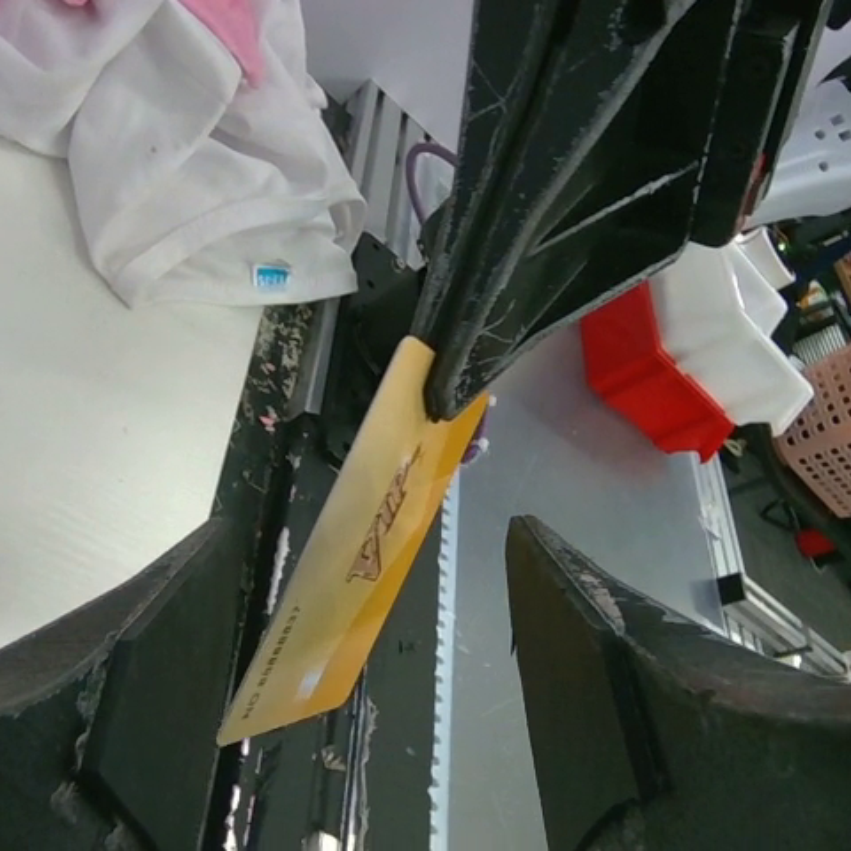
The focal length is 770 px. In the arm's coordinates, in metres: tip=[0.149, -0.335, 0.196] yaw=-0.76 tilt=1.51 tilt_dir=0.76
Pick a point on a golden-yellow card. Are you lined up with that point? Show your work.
Golden-yellow card: pixel (362, 532)
Spot straight below the gripper: (341, 539)
Error right in the image ≈ 0.005 m
Error up in the image ≈ 0.002 m
Image right, in the arm's axes = (cos(yaw), sin(yaw)) = (cos(-0.76), sin(-0.76)) = (0.725, -0.689)
Image up, in the arm's axes = (-sin(yaw), cos(yaw)) = (0.689, 0.725)
Move = error right * image right + error up * image up = 0.005 * (0.725, -0.689) + 0.002 * (0.689, 0.725) = (0.005, -0.002) m
Target = tip + move = (0.149, -0.335) + (0.005, -0.002) = (0.154, -0.337) m
Distance to move = sqrt(0.005^2 + (-0.002)^2) = 0.005 m
Lined up (within 0.02 m)? 0.005 < 0.02, so yes
